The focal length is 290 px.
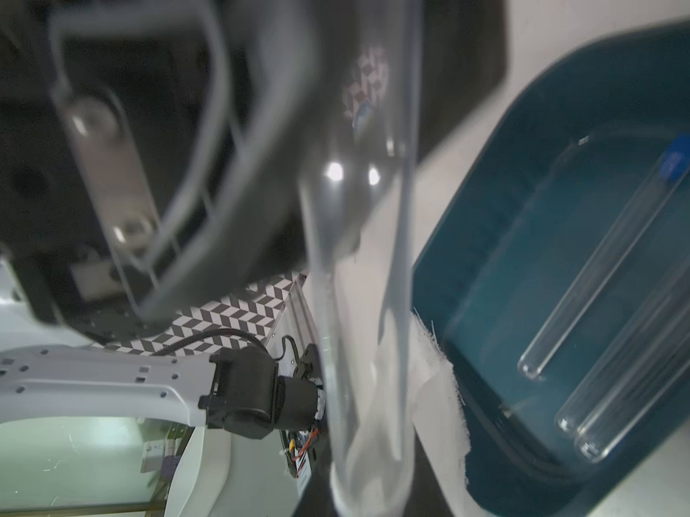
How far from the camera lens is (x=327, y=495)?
0.062m

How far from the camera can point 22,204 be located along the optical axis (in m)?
0.062

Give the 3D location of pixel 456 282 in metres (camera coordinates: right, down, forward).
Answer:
(0.092, 0.019, 0.235)

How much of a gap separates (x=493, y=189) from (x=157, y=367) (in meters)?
0.357

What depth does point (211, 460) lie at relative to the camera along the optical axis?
1.862 feet

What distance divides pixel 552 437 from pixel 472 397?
0.180ft

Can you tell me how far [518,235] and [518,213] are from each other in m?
0.017

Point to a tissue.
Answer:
(441,389)

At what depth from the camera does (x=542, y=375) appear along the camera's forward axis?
0.611 feet

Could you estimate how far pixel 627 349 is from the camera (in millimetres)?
157

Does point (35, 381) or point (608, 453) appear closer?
point (608, 453)

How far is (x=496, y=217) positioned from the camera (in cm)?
22.4

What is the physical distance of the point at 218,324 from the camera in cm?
58.7

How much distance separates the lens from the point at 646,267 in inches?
6.44

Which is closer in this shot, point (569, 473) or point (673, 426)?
point (673, 426)

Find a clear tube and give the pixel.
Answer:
(360, 250)

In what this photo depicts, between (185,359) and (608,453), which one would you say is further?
(185,359)

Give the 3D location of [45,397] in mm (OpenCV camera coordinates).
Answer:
(-273, 118, 265)

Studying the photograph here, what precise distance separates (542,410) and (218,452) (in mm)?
627
